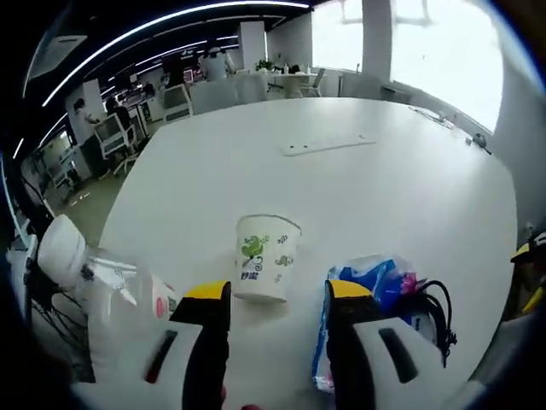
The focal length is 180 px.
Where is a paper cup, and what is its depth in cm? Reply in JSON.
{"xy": [266, 259], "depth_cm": 15.4}
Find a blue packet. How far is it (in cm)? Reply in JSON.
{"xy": [368, 282], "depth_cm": 14.3}
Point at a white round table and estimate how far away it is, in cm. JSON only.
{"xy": [367, 196], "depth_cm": 29.0}
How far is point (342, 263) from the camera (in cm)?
20.6
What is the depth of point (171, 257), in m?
0.216
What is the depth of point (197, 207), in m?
0.286
